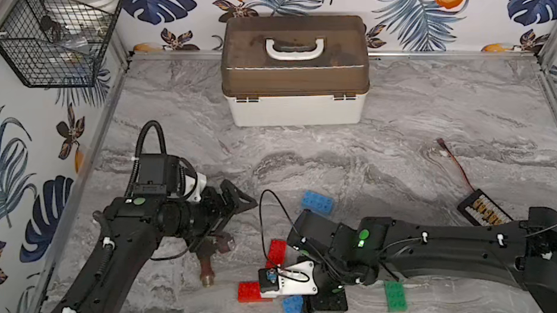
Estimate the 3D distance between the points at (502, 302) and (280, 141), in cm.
56.8
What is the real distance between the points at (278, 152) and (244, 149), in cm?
7.9
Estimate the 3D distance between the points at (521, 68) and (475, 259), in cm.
86.2
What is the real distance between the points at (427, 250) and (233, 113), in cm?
60.9
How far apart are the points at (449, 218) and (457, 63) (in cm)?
47.4
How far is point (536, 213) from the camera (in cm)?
48.7
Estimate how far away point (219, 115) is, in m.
1.111
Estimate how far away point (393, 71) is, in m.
1.213
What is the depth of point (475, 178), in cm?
100.2
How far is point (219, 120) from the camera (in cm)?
110.1
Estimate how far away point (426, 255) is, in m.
0.537
